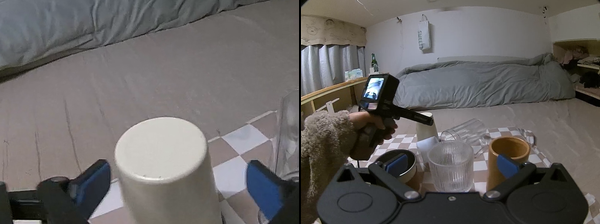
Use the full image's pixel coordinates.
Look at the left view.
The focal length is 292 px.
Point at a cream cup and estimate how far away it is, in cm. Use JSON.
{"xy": [167, 183], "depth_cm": 14.5}
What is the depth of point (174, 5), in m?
0.82
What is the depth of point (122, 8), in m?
0.76
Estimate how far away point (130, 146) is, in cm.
16.7
